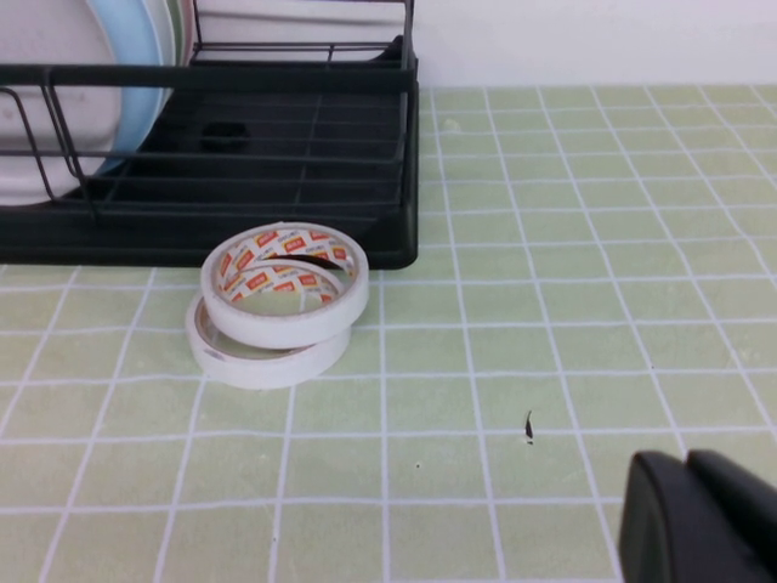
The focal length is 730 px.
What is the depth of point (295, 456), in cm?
36.7
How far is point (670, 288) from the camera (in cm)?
47.3
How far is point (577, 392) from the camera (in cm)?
40.5
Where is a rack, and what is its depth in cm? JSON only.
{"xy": [260, 139], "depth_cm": 56.2}
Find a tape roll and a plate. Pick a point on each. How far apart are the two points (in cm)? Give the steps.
Tape roll: pixel (225, 279), depth ≈ 42.7 cm
Plate: pixel (41, 30), depth ≈ 47.9 cm
Offset across the image ≈ 20.7 cm
Depth offset = 47.9 - 42.7 = 5.2 cm
Total distance = √(offset across the image² + depth offset²) = √(20.7² + 5.2²) = 21.3 cm
